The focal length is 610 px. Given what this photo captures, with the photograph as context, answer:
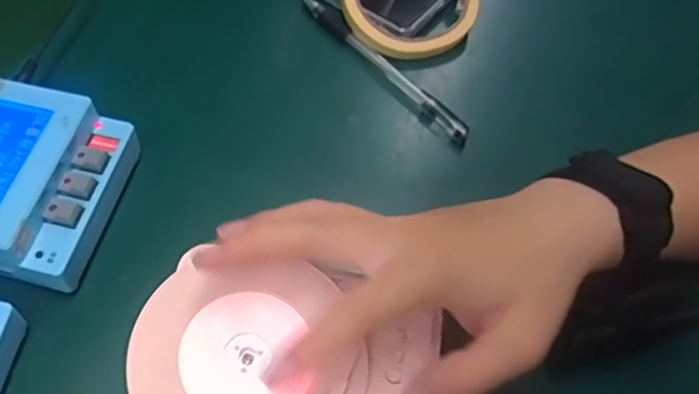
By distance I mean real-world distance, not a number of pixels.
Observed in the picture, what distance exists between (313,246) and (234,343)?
0.189 ft

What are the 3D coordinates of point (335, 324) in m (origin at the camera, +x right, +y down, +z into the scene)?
(-0.006, 0.048, 0.228)

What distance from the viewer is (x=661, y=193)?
29.0cm

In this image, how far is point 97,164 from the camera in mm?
319

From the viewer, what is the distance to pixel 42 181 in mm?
294

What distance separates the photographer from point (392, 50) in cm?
42.3

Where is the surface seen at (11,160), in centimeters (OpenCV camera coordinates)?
(-18.1, -2.0, 30.3)

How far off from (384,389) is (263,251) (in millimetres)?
80

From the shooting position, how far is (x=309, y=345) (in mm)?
219

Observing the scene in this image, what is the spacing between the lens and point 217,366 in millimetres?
256

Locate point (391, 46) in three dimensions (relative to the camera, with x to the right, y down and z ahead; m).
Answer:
(0.026, -0.102, 0.423)

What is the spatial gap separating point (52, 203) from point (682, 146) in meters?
0.335

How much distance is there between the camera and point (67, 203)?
0.997 ft

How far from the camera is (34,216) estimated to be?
293 mm

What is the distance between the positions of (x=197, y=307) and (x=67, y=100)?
0.485 ft

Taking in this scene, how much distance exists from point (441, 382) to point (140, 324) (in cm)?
12.9

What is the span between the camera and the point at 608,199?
0.287 metres
